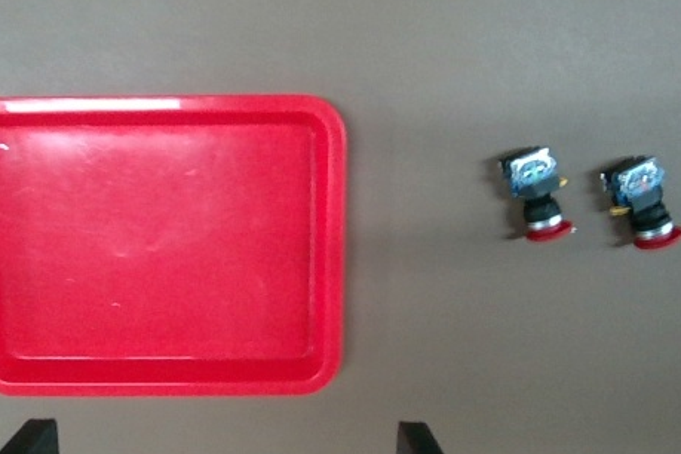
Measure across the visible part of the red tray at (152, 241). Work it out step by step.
True span ≈ 25.9 cm
Edges: (144, 99), (146, 394)
Span in the image = √((146 - 144)² + (394 - 99)²) = 295 px
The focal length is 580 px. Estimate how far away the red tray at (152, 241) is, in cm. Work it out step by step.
Distance from the camera = focal length · true span / span in the image = 580 · 25.9 / 295 = 50.9 cm
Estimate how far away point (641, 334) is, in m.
0.543
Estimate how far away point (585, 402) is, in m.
0.557
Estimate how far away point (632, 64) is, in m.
0.490
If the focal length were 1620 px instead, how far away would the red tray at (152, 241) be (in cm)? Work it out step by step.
Distance from the camera = focal length · true span / span in the image = 1620 · 25.9 / 295 = 142.2 cm
